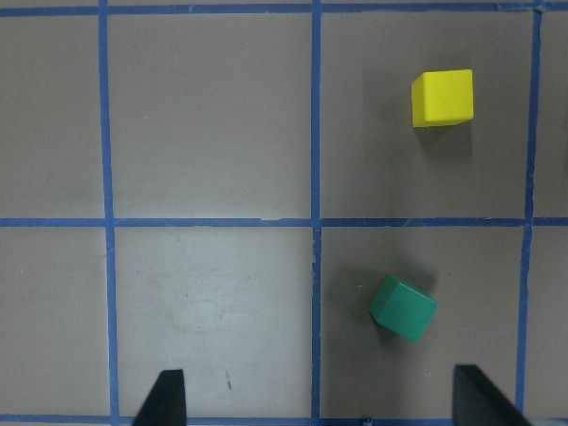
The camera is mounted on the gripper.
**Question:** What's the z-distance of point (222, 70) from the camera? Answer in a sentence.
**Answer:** In this image, the depth of point (222, 70) is roughly 49.7 cm.

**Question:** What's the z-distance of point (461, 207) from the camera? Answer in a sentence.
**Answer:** In this image, the depth of point (461, 207) is roughly 50.3 cm.

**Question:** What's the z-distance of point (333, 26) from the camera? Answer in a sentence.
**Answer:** In this image, the depth of point (333, 26) is roughly 49.3 cm.

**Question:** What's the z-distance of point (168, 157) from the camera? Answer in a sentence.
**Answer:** In this image, the depth of point (168, 157) is roughly 50.4 cm.

